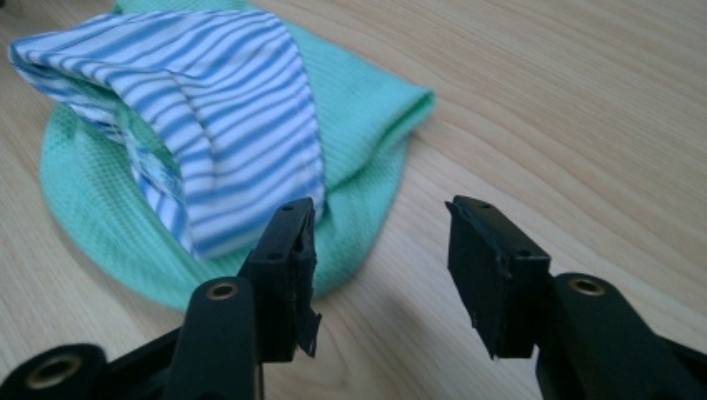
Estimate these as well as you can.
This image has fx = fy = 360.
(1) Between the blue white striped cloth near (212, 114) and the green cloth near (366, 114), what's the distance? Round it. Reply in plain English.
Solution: The distance is about 6 centimetres.
